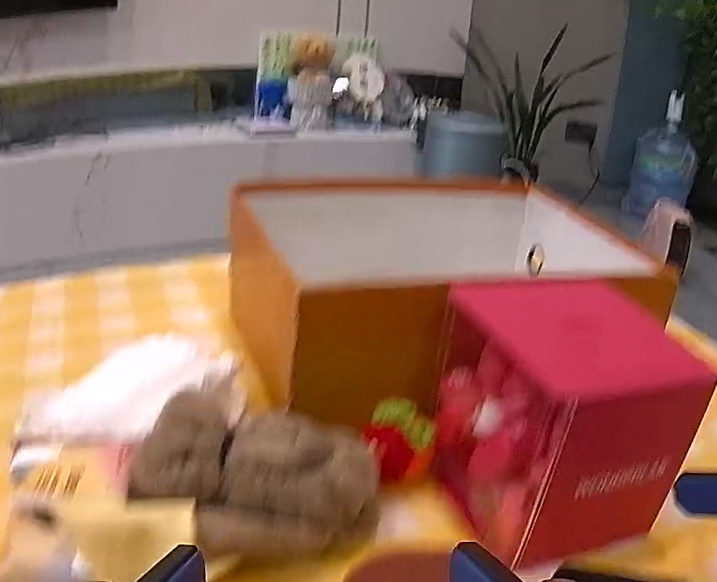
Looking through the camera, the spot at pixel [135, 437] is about 34.7 cm away.
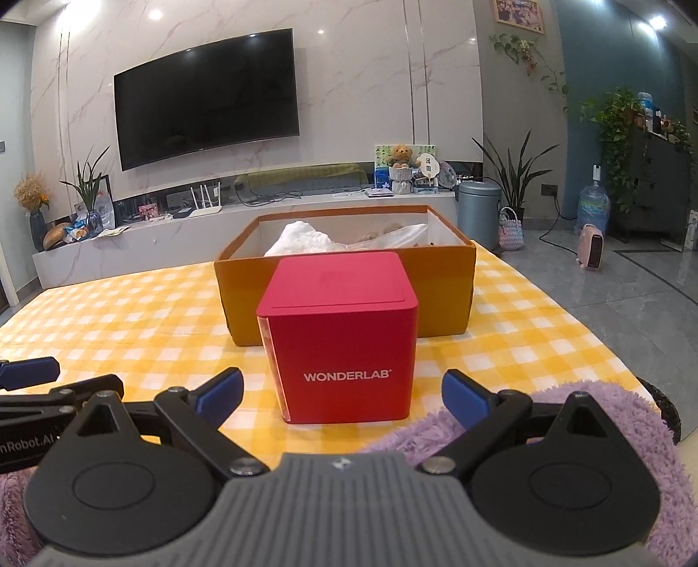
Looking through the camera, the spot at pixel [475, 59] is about 156.8 cm away.
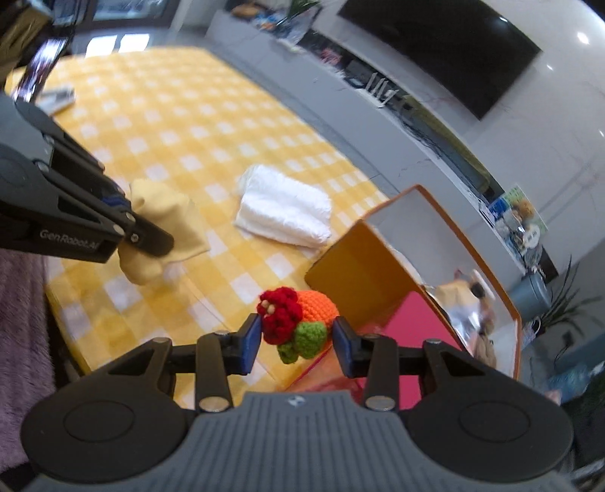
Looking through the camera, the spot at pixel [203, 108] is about 44.5 cm away.
